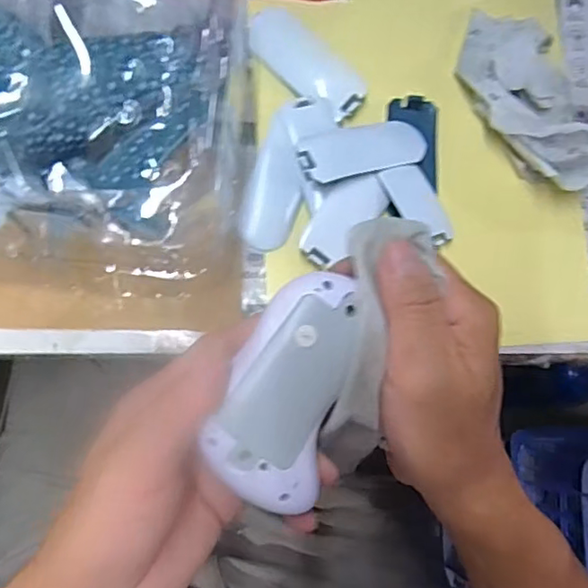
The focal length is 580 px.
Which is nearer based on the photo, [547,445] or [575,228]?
[575,228]

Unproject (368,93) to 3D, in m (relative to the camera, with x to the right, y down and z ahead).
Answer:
(0.047, -0.124, 0.379)

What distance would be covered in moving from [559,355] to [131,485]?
0.272m

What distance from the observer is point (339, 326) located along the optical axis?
255 mm

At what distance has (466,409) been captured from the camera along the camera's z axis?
24.8cm

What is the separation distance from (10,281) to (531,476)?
1.951 ft

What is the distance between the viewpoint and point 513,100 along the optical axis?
368 mm

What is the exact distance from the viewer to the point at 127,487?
228 mm

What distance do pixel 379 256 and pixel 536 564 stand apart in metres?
0.166

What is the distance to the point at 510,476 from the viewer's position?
27.3 cm

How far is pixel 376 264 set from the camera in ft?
0.872

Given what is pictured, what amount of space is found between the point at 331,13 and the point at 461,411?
274 millimetres

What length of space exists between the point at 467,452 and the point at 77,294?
0.227 meters

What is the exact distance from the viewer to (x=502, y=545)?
26.2 centimetres

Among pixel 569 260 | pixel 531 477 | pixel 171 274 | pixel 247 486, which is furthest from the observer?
pixel 531 477

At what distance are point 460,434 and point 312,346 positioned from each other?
0.251 feet

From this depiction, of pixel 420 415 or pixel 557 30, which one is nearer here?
pixel 420 415

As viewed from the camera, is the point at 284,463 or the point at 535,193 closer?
the point at 284,463

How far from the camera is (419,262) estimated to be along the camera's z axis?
26.6 centimetres

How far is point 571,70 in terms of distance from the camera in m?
0.402

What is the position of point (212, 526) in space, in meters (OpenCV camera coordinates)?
(-0.042, 0.120, 0.284)

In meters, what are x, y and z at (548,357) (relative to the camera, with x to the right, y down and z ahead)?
(0.161, 0.042, 0.362)

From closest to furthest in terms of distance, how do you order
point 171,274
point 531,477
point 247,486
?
point 247,486, point 171,274, point 531,477
